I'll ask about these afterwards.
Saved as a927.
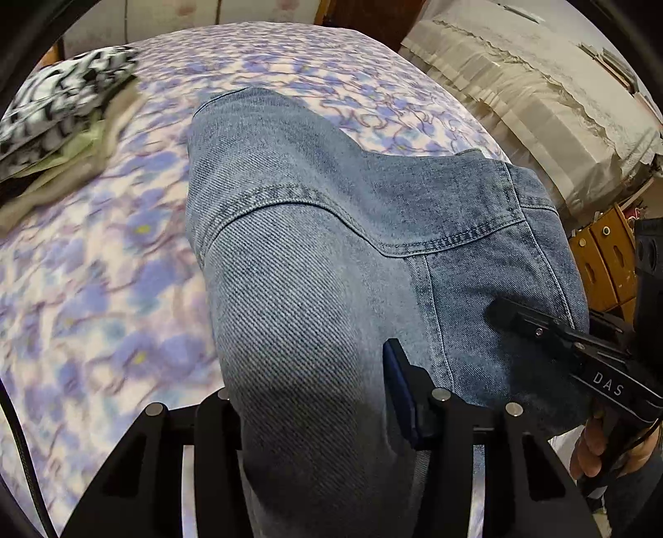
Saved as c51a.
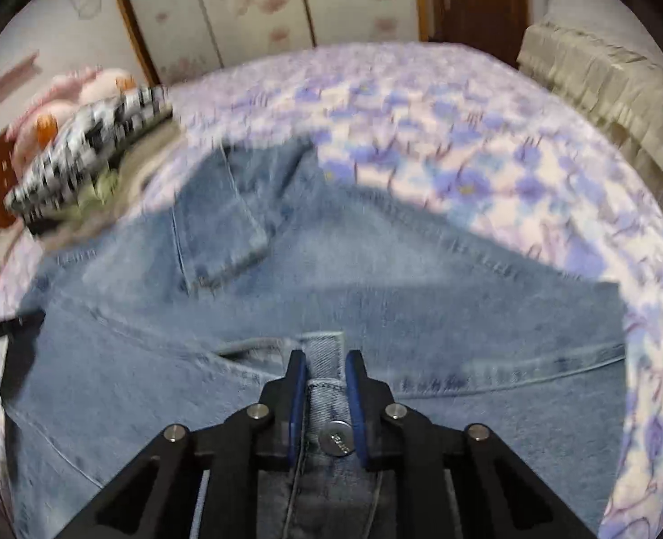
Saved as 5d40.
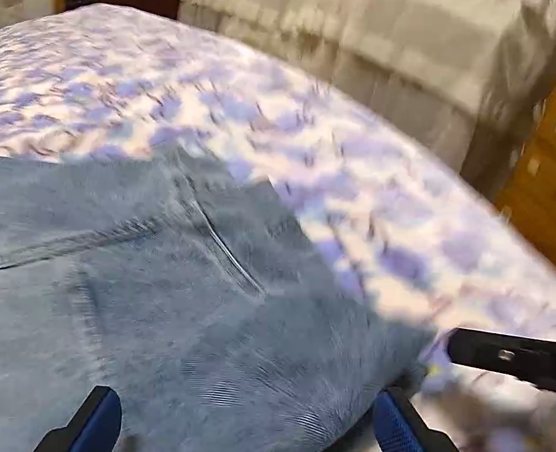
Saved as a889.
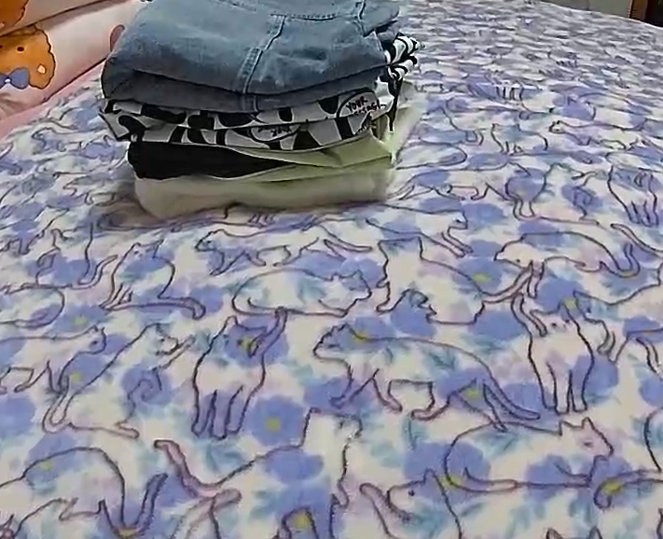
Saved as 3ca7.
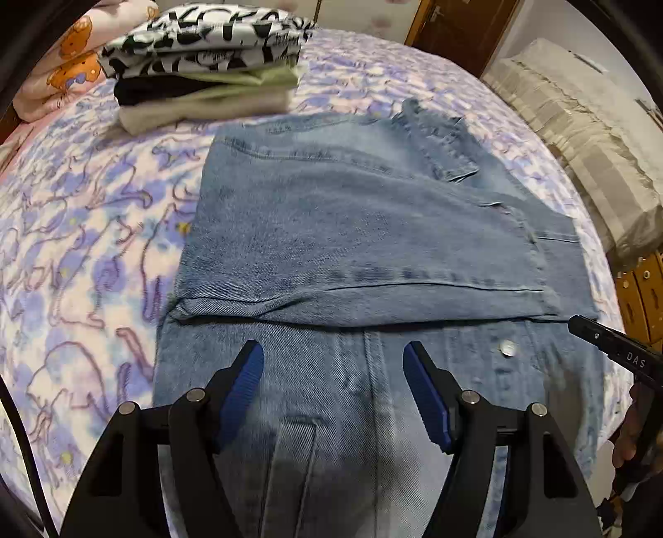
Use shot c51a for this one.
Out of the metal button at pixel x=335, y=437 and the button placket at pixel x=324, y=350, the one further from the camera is the button placket.
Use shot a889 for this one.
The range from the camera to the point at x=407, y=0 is 1.406 m.
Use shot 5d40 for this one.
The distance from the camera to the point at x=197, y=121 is 0.407 m.
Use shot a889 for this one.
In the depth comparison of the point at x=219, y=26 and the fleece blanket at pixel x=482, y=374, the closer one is the fleece blanket at pixel x=482, y=374.
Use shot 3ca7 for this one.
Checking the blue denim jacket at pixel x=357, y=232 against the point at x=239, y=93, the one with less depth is the blue denim jacket at pixel x=357, y=232.
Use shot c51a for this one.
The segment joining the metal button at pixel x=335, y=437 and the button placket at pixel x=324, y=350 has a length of 0.049 m.
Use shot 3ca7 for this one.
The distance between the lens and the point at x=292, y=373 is 0.151 m.
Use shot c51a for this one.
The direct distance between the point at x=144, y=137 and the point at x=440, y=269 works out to 0.470 m.
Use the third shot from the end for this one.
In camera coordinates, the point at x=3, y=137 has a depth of 0.337 m.
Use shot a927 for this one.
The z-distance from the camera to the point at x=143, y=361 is 0.156 m.
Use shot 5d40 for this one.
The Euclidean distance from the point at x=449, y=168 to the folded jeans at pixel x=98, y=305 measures 0.927 m.
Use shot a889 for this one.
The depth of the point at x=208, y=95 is 0.527 m.
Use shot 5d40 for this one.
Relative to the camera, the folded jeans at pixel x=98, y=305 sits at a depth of 0.169 m.
